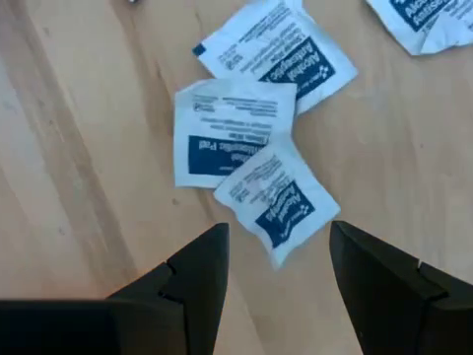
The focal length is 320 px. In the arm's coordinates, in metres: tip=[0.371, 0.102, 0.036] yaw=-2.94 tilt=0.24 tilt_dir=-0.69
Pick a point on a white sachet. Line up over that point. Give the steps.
White sachet: pixel (282, 205)
Spot straight below the gripper: (282, 208)
Gap right in the picture ~ -0.001 m
Gap up in the picture ~ 0.001 m
Picture right, in the arm's axes = (cos(yaw), sin(yaw)) = (cos(-2.94), sin(-2.94)) = (-0.980, -0.200)
Picture up, in the arm's axes = (-sin(yaw), cos(yaw)) = (0.200, -0.980)
Move = gap right * picture right + gap up * picture up = -0.001 * (-0.980, -0.200) + 0.001 * (0.200, -0.980) = (0.001, -0.001) m
Goal = tip + move = (0.371, 0.102) + (0.001, -0.001) = (0.372, 0.101) m
Distance to move = sqrt(0.001**2 + (-0.001)**2) = 0.001 m
Lined up before the move (within 0.02 m)? 0.001 < 0.02, so yes
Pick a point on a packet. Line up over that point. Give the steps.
Packet: pixel (234, 112)
Spot straight below the gripper: (282, 208)
Gap right in the picture ~ -0.021 m
Gap up in the picture ~ 0.041 m
Picture right, in the arm's axes = (cos(yaw), sin(yaw)) = (cos(-2.94), sin(-2.94)) = (-0.980, -0.200)
Picture up, in the arm's axes = (-sin(yaw), cos(yaw)) = (0.200, -0.980)
Move = gap right * picture right + gap up * picture up = -0.021 * (-0.980, -0.200) + 0.041 * (0.200, -0.980) = (0.029, -0.036) m
Goal = tip + move = (0.371, 0.102) + (0.029, -0.036) = (0.400, 0.066) m
Distance to move = sqrt(0.029**2 + (-0.036)**2) = 0.046 m
Lined up before the move (within 0.02 m)? 0.046 >= 0.02, so no
